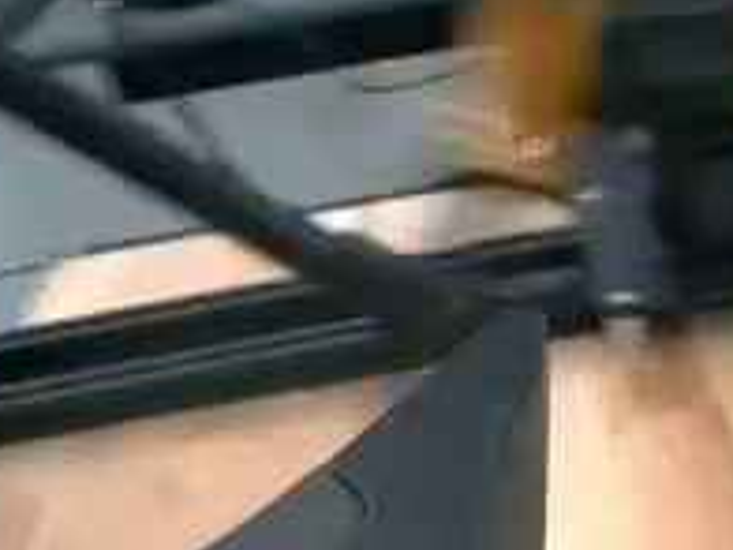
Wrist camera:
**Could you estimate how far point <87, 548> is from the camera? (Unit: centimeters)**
49.9 centimetres.

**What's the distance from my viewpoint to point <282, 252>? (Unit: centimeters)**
53.5 centimetres.

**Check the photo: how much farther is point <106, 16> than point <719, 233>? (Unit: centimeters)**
42.1 centimetres.

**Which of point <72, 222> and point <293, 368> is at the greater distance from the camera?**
Point <72, 222>.

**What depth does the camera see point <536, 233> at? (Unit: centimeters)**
59.8 centimetres.

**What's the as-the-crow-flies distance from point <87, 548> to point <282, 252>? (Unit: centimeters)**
13.9 centimetres.

